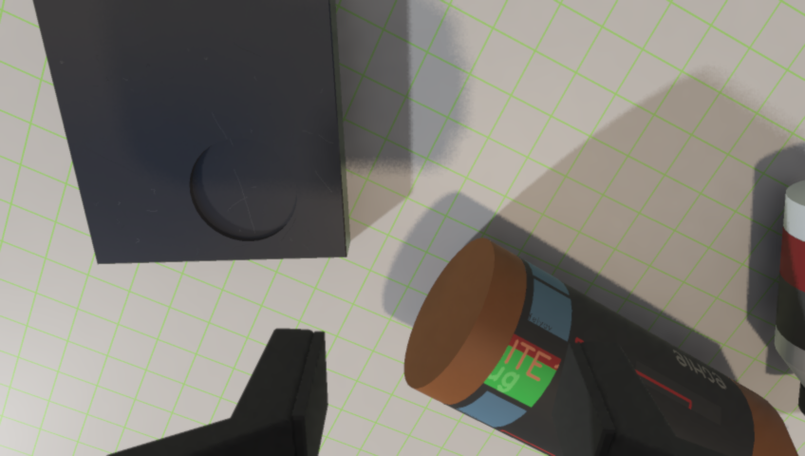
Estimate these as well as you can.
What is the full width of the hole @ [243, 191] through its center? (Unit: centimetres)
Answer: 4.4
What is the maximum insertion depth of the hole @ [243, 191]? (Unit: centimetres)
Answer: 0.3
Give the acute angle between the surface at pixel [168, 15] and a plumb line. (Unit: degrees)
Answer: 90
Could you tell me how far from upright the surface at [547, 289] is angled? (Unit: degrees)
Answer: 19
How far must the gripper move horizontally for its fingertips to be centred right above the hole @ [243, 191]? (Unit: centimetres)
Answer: 7.4
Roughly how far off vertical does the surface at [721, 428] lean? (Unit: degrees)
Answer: 51
